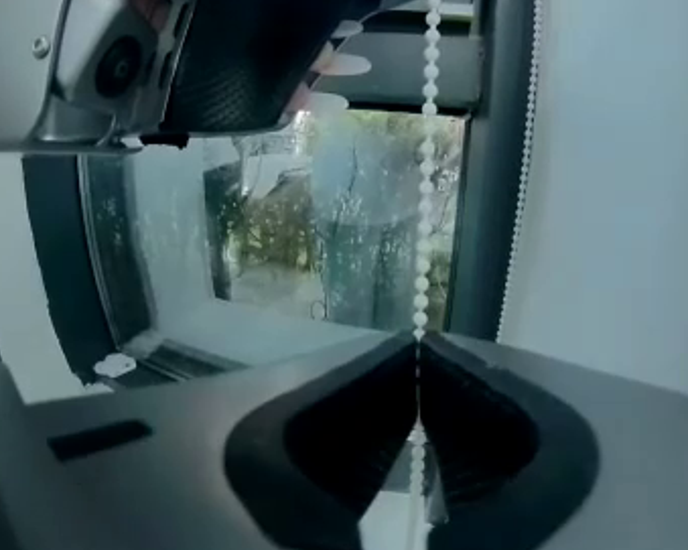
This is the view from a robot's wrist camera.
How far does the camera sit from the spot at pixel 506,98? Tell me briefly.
Approximately 6.7 inches.
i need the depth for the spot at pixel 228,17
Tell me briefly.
That's 3.0 inches.
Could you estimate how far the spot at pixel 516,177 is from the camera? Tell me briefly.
The spot at pixel 516,177 sits about 7.5 inches away.
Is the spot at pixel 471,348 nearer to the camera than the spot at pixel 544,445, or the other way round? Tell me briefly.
The spot at pixel 544,445, by the look of it.
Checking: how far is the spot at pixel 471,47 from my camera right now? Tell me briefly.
The spot at pixel 471,47 sits about 7.9 inches away.
